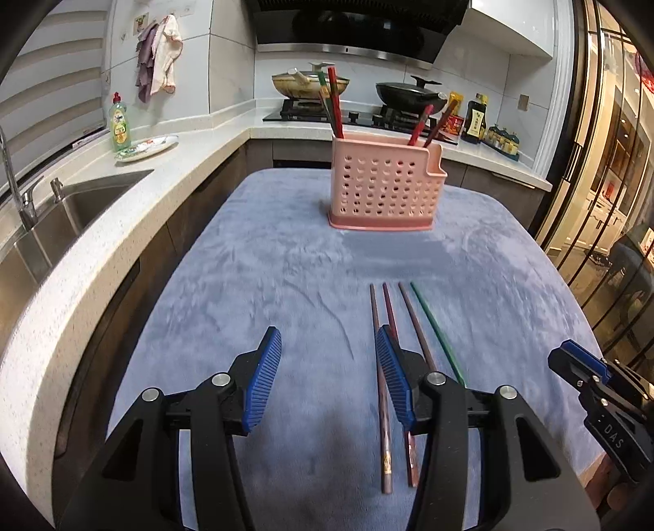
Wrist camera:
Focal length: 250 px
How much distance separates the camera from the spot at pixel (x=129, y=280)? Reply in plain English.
The distance between the camera and the spot at pixel (x=129, y=280) comes out to 0.256 meters.
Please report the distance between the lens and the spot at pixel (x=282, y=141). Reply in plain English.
The photo places the spot at pixel (x=282, y=141) at a depth of 0.751 meters.
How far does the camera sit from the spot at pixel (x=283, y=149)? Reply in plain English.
Along the camera's viewing axis, the spot at pixel (x=283, y=149) is 0.772 meters out.
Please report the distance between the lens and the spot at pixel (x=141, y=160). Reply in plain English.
Along the camera's viewing axis, the spot at pixel (x=141, y=160) is 0.472 meters out.
